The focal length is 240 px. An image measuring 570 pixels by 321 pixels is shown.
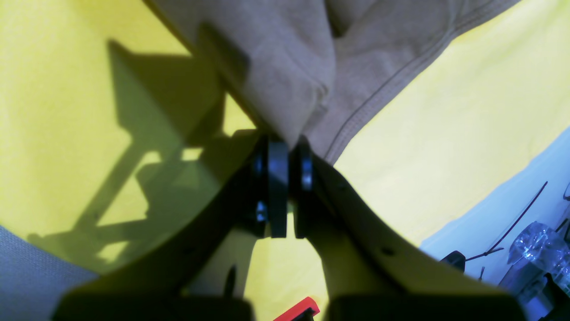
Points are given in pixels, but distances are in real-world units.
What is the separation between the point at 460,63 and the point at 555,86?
13.0 centimetres

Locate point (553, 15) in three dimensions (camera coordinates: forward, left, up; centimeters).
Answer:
(14.9, -16.9, 9.1)

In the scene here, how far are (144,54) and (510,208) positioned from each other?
441mm

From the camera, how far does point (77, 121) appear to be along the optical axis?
3.72 inches

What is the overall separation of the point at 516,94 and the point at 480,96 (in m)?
0.043

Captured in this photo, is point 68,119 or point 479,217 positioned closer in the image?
point 68,119

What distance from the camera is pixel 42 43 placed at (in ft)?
0.259

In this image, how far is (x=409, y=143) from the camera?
166 mm

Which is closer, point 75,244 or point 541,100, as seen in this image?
point 75,244

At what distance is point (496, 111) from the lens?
183mm

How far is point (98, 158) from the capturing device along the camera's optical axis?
0.104 metres

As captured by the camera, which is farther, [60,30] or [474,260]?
[474,260]

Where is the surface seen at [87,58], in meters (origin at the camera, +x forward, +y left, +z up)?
(0.086, 0.071, 0.036)

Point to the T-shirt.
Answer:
(285, 88)

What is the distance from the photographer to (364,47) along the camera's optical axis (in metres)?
0.118

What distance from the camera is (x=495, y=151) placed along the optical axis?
0.216 metres

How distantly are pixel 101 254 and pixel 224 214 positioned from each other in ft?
0.343

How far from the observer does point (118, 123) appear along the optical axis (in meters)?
0.100
